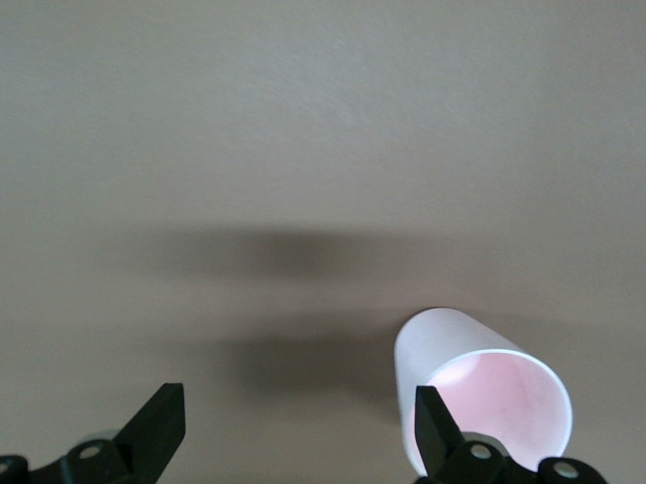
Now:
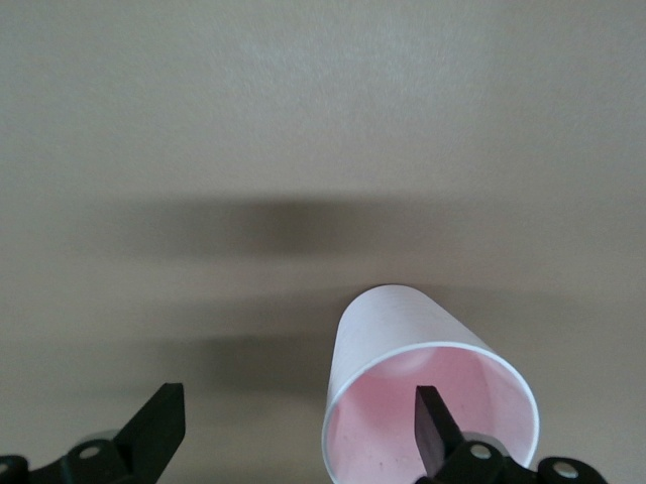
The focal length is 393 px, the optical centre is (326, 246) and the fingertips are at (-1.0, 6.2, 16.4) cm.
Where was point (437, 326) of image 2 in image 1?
[481, 339]
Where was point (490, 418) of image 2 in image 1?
[526, 421]
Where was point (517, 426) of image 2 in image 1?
[550, 428]
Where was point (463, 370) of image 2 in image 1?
[504, 376]
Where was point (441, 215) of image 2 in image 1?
[485, 251]
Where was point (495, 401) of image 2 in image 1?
[531, 405]
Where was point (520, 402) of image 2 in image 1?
[554, 406]
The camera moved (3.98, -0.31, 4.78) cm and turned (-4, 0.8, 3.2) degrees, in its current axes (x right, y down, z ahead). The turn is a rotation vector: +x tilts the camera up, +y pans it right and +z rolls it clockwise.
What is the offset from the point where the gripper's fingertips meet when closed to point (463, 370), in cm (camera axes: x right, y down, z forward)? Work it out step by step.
Same point in image 1: (504, 376)
Lens distortion: small
With the camera's turn undone = (504, 376) rotated by (4, -0.8, -3.2) degrees = (500, 336)
Shift in x = 500 − 463 = 37 px
Pixels from centre = 500 − 326 = 174 px
Depth = (focal length × move right − pixels from centre × move ahead) / shift = (393 × 3.98 − 174 × 4.78) / 37 = (1564.14 − 831.72) / 37 = 732.42 / 37 = 19.8 cm
Right of the camera ≈ 7.0 cm
Down from the camera ≈ 6.3 cm
Offset = (right, down, depth) − fingertips = (7.0, 6.3, 19.8) − (-1.0, 6.2, 16.4) = (8.0, 0.1, 3.4) cm
Between the fingers? no
